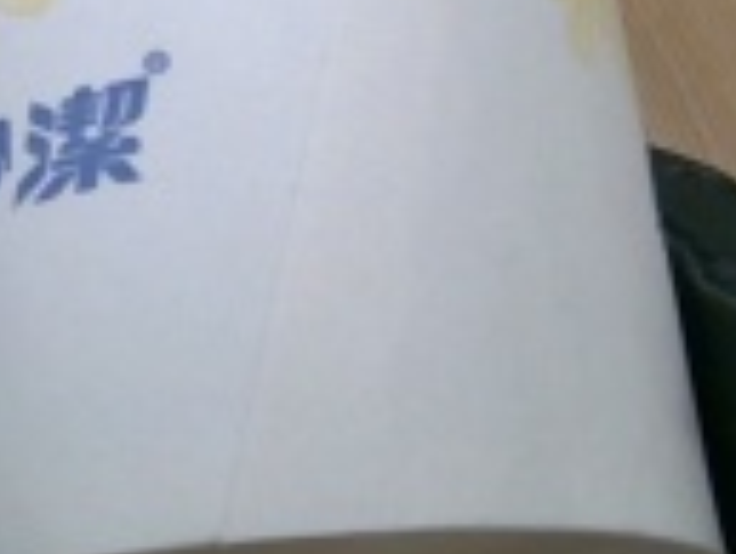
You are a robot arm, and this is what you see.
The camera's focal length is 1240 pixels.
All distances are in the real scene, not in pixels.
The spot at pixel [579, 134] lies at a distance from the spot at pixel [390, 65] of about 0.6 inches.
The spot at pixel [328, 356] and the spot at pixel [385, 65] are 0.7 inches apart.
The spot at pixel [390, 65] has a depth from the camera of 2.8 inches.
